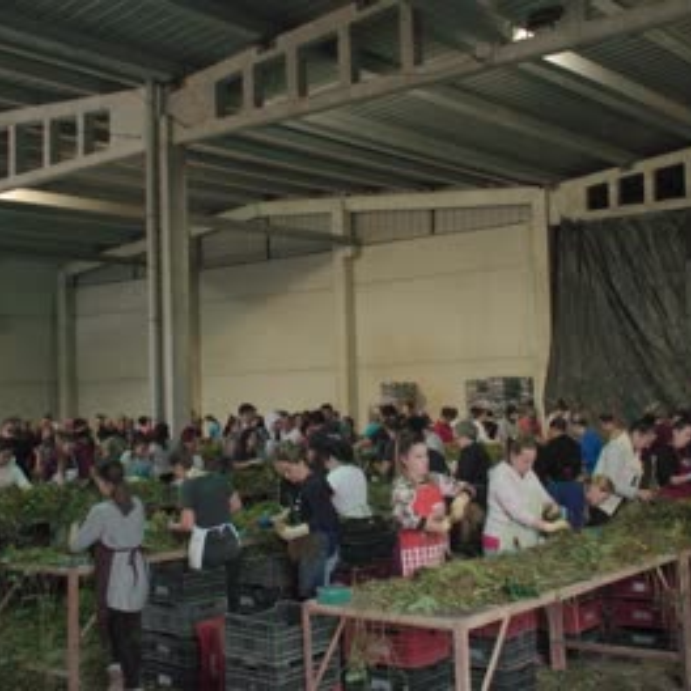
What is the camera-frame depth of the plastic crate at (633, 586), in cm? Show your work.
Edges: (604, 591), (656, 588)
Real size parallel to the image plane: about 35.6 cm
Size in the image = sqrt((656 - 604)^2 + (591 - 588)^2) = 52 px
Focal length: about 1030 px
Distance = focal length * real size / size in the image = 1030 * 35.6 / 52 = 705.2 cm
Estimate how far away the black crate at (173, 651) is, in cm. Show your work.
Edges: (143, 647), (197, 651)
Real size parallel to the image plane: about 34.7 cm
Size in the image = sqrt((197 - 143)^2 + (651 - 647)^2) = 54 px
Distance = focal length * real size / size in the image = 1030 * 34.7 / 54 = 661.9 cm
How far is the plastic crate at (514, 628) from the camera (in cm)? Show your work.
Edges: (471, 636), (539, 617)
Real size parallel to the image plane: about 37.9 cm
Size in the image = sqrt((539 - 471)^2 + (636 - 617)^2) = 71 px
Distance = focal length * real size / size in the image = 1030 * 37.9 / 71 = 549.8 cm
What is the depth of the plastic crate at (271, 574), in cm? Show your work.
Edges: (240, 574), (294, 574)
Real size parallel to the image plane: about 37.3 cm
Size in the image = 294 - 240 = 54 px
Distance = focal length * real size / size in the image = 1030 * 37.3 / 54 = 711.5 cm
